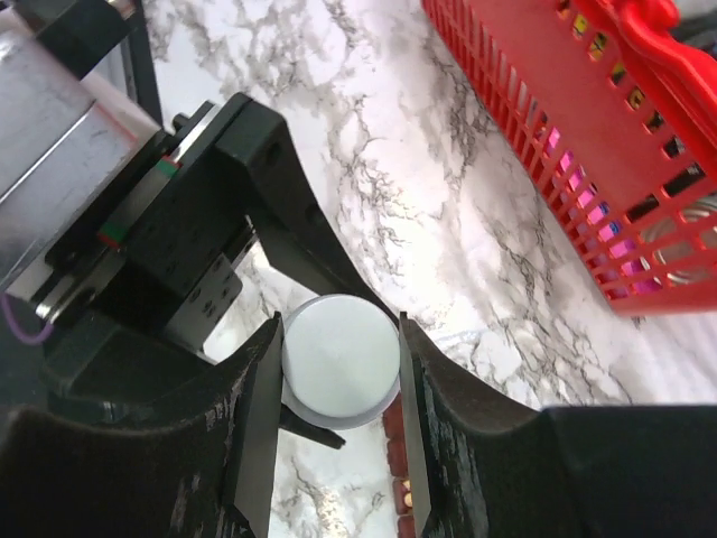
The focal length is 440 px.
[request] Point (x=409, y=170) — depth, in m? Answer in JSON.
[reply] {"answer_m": 0.431}
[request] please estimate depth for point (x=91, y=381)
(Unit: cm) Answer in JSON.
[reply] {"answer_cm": 11.0}
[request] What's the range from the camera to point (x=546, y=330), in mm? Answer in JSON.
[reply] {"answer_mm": 377}
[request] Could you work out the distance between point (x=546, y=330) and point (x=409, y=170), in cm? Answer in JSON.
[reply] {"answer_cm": 19.4}
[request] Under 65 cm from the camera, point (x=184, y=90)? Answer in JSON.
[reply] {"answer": true}
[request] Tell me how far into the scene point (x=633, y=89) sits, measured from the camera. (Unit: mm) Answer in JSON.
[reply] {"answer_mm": 211}
